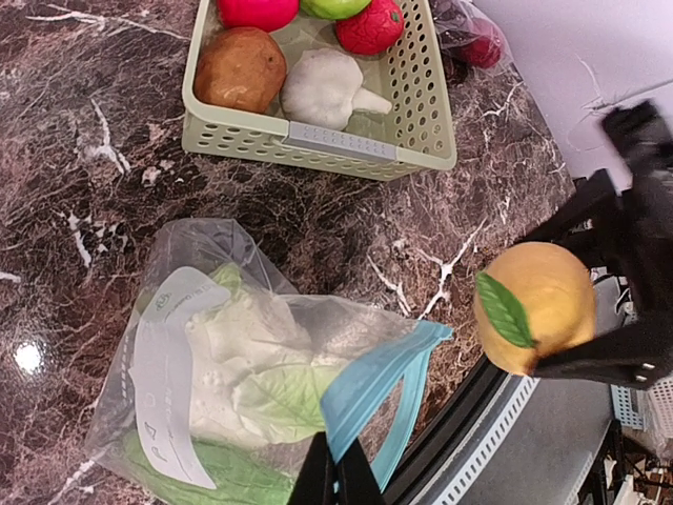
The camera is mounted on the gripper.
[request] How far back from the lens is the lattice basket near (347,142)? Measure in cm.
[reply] 22.1
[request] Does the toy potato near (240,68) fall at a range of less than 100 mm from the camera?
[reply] No
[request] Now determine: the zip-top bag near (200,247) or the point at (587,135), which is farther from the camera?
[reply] point at (587,135)
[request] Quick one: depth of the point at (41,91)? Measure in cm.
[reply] 20.0
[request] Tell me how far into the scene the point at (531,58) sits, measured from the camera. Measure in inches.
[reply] 21.5
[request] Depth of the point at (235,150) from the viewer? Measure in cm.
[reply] 25.2
